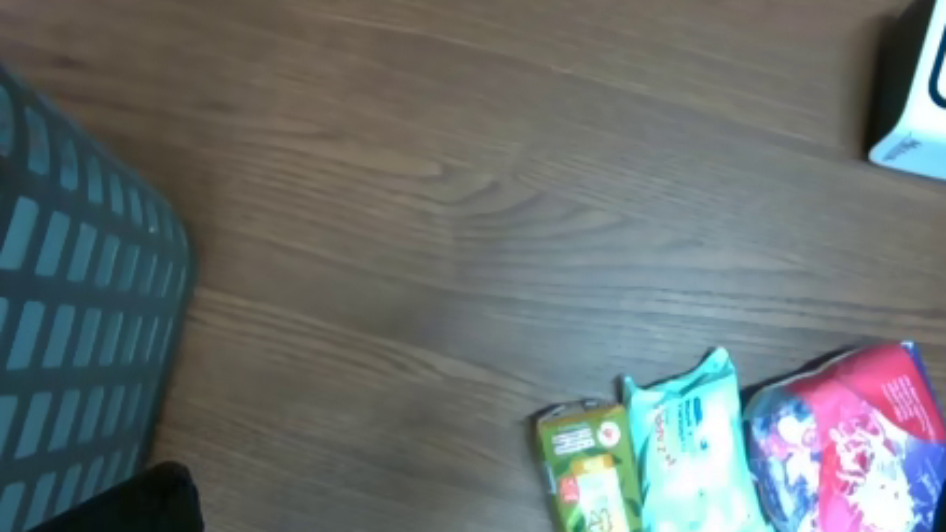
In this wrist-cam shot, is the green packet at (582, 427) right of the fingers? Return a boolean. true
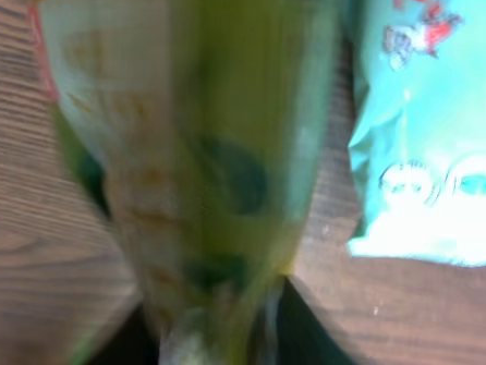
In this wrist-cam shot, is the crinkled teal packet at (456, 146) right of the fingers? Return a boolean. true
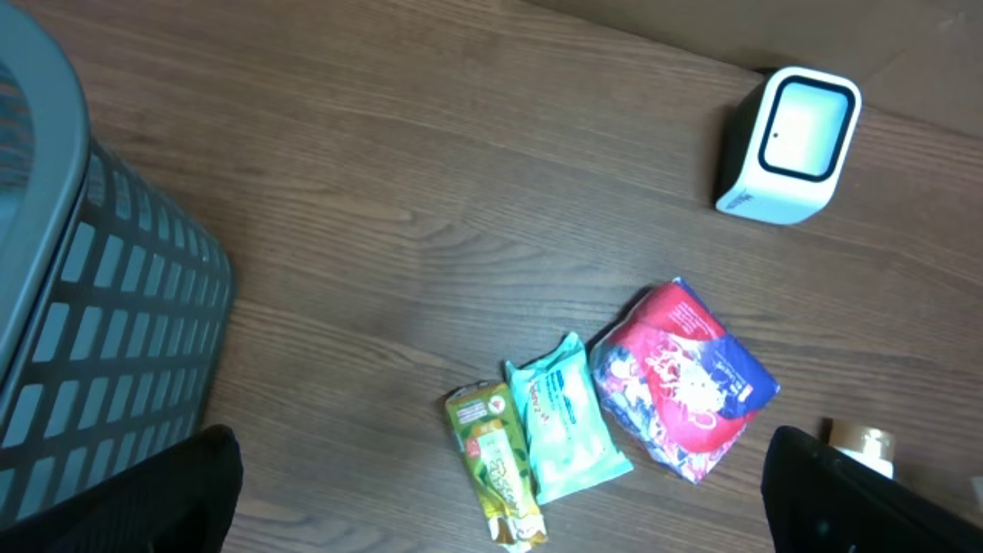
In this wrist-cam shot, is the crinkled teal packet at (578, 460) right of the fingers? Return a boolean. true
